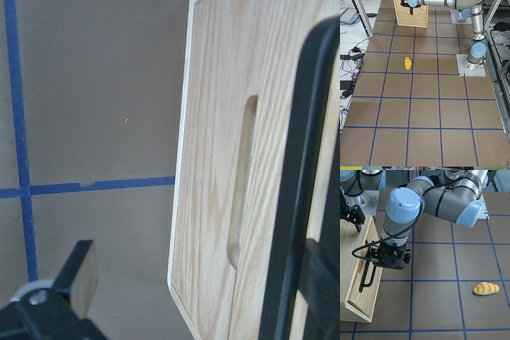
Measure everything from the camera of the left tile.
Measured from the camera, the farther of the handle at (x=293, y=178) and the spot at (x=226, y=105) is the spot at (x=226, y=105).
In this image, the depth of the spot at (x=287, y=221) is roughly 12.8 cm.
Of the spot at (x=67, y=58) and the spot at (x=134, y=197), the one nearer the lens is the spot at (x=67, y=58).
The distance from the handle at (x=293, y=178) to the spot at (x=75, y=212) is 28.1 cm.
